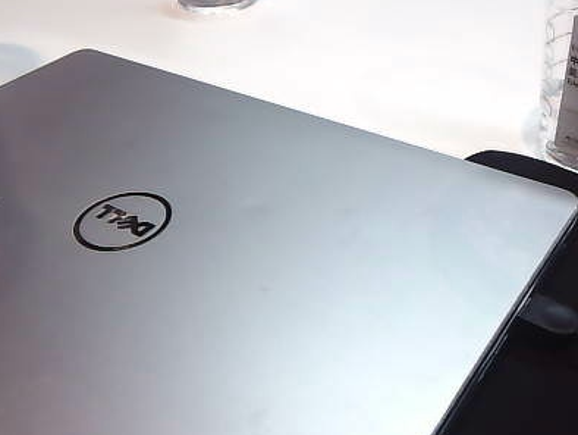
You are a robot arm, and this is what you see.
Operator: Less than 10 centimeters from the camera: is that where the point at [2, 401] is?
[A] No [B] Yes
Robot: [A] No
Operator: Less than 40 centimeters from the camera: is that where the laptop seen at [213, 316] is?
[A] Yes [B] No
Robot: [A] Yes
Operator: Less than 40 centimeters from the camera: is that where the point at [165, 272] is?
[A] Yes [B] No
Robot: [A] Yes
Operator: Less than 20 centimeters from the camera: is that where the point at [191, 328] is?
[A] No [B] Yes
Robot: [A] No
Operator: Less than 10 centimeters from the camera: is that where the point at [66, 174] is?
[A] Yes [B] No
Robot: [B] No
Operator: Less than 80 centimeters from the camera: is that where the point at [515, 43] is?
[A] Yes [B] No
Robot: [A] Yes
